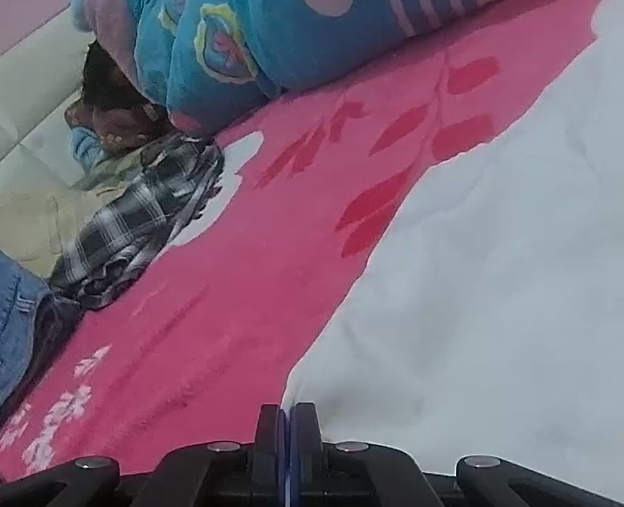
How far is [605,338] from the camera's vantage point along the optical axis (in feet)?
0.472

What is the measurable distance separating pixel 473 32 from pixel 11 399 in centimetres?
54.9

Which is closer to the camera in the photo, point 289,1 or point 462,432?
point 462,432

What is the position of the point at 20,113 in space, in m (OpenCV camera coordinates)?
(-0.632, -0.311, 1.182)

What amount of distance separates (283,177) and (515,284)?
36.3 cm

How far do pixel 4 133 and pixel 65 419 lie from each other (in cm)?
94.8

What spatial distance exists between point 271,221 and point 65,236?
0.420 meters

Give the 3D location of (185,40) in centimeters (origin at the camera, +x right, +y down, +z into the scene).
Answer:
(-16.2, -27.7, 73.4)

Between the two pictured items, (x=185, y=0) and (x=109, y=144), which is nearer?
(x=185, y=0)

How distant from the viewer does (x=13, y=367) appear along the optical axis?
550 mm

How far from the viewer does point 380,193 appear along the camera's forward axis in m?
0.363

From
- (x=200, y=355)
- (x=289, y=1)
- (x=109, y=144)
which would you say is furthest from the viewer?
(x=109, y=144)

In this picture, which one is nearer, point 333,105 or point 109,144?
point 333,105

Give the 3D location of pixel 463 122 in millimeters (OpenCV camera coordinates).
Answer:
(95, -82, 363)

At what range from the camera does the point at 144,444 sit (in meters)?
0.307

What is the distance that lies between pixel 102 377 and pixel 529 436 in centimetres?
36.5

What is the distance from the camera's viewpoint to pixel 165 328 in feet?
1.354

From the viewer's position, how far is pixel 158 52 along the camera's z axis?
845 millimetres

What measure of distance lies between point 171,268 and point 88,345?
0.106m

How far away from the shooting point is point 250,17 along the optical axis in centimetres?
64.1

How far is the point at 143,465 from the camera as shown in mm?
292

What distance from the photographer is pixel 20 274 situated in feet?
1.953

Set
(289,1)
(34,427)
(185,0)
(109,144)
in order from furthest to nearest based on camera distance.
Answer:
(109,144) > (185,0) > (289,1) > (34,427)
